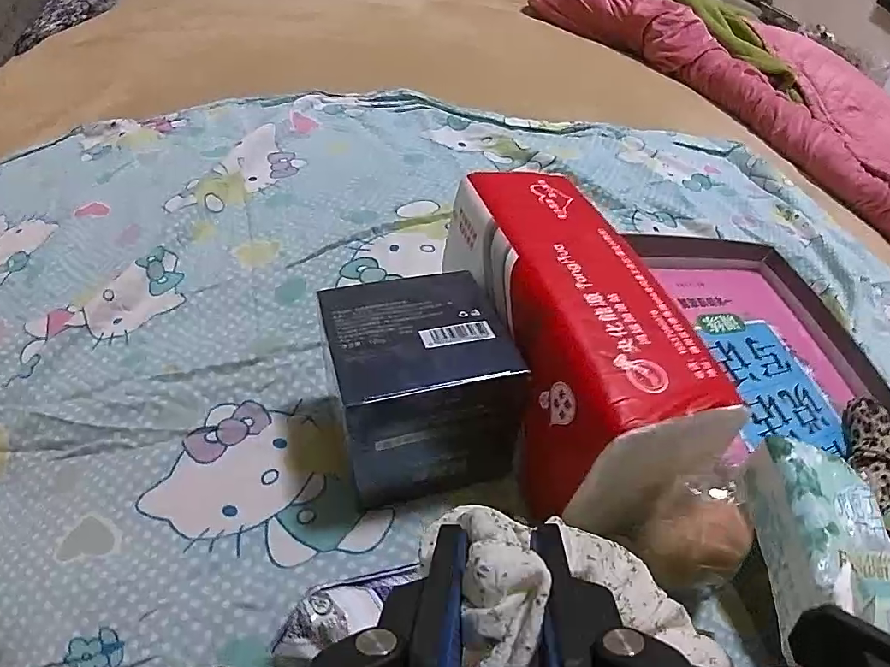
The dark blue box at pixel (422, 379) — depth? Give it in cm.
19.2 centimeters
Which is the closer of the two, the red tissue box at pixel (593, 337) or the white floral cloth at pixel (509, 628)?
The white floral cloth
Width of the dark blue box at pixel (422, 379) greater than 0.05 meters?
Yes
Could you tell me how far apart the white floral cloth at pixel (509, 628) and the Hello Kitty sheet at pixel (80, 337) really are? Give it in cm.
28.6 centimeters
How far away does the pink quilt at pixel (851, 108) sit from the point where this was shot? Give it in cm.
77.0 centimeters
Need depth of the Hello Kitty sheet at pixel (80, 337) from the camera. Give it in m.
0.224 meters
